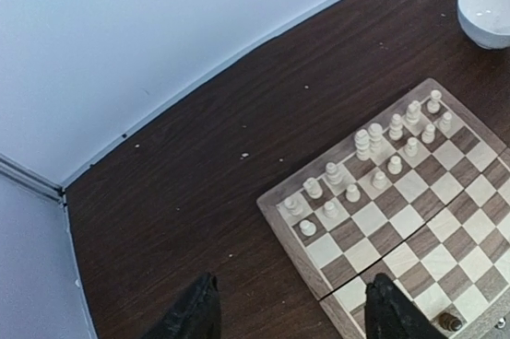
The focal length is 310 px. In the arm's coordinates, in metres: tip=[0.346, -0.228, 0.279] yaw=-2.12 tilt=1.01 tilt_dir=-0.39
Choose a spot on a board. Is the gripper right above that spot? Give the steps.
Board: at (444, 227)
Where the gripper would land: (348, 299)
Gap right in the image ≈ 0.110 m
Gap up in the image ≈ 0.066 m
Image right, in the arm's axes = (cos(yaw), sin(yaw)) = (cos(-2.12), sin(-2.12)) = (-0.522, -0.853)
Image up, in the arm's axes = (-sin(yaw), cos(yaw)) = (0.853, -0.522)
Move = gap right × image right + gap up × image up = 0.110 × (-0.522, -0.853) + 0.066 × (0.853, -0.522) = (-0.001, -0.128) m
Goal = tip + move = (0.346, -0.228) + (-0.001, -0.128) = (0.345, -0.356) m
Distance to move = √((-0.001)² + (-0.128)²) = 0.128 m
Lined up (within 0.02 m)? 0.128 ≥ 0.02, so no
